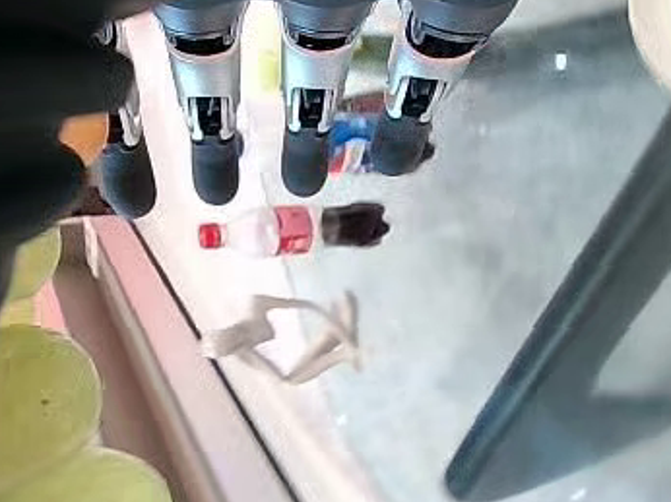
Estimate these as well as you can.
Query: Compute the depth of the point at (x=340, y=39) in camera coordinates. I need it in millimetres. Number only.
Result: 142
Query: Camera-to-point at (x=468, y=103) range? I need it in millimetres. Number only.
Result: 656
Query: how about the point at (x=481, y=272), is it farther than 1400 mm from the camera
Result: No.
Query: Compare the depth of the point at (x=450, y=55) and the point at (x=336, y=353). Which is farther?
Result: point at (x=336, y=353)
Query: What is the distance between the camera and the point at (x=357, y=196)? I need it in millimetres. Number only.
Result: 761
